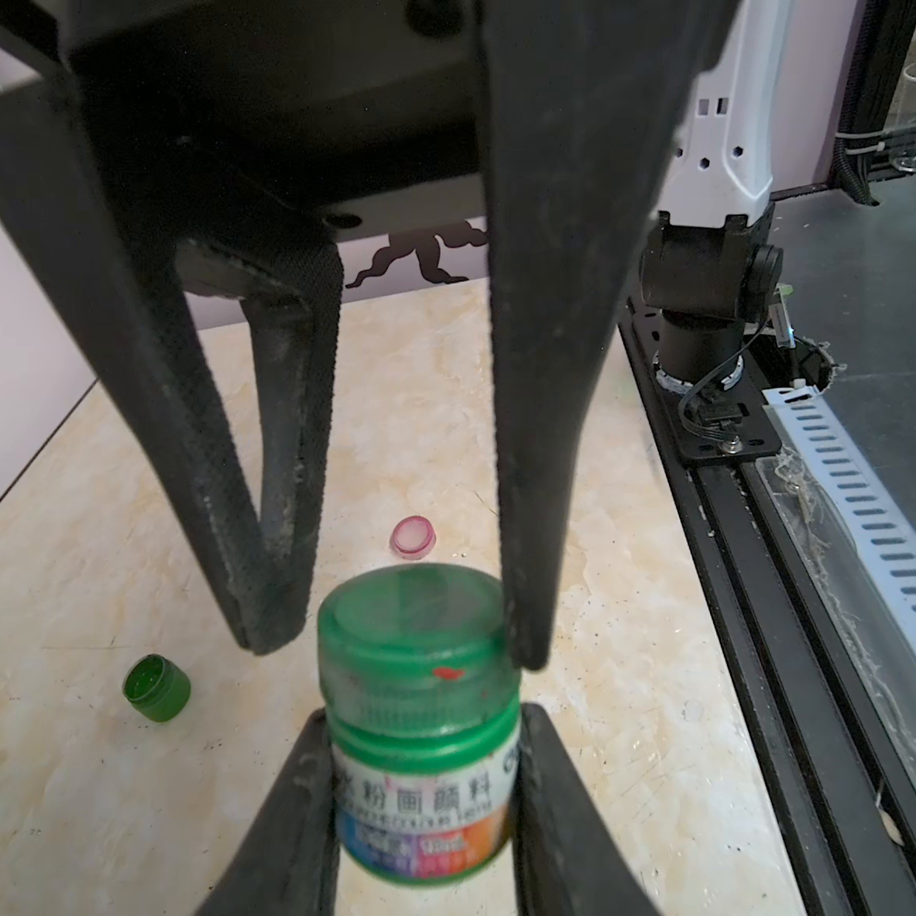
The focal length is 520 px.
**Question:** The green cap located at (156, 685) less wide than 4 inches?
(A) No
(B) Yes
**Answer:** (B) Yes

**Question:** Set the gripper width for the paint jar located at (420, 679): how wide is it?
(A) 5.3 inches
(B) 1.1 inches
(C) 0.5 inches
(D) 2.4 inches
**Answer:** (B) 1.1 inches

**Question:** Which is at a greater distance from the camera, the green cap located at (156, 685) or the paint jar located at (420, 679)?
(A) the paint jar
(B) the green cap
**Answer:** (B) the green cap

